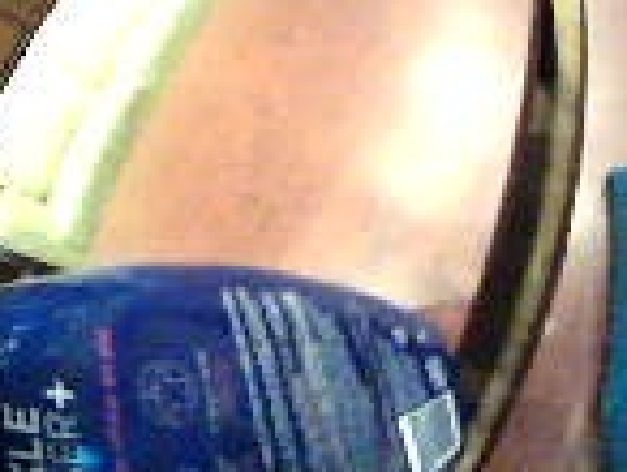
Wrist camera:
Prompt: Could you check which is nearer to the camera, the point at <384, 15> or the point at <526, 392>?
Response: the point at <526, 392>

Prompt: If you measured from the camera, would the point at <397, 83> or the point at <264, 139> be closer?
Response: the point at <397, 83>

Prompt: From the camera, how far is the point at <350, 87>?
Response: 25.9 cm

